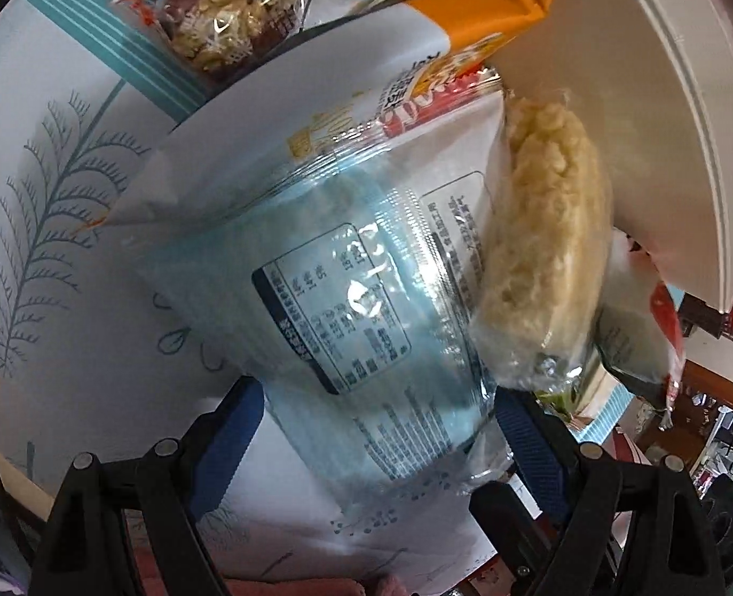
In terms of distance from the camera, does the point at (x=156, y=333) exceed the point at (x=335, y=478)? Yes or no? no
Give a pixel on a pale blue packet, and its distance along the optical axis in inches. (x=335, y=305), 3.8in
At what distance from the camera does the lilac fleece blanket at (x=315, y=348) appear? I don't see a lilac fleece blanket.
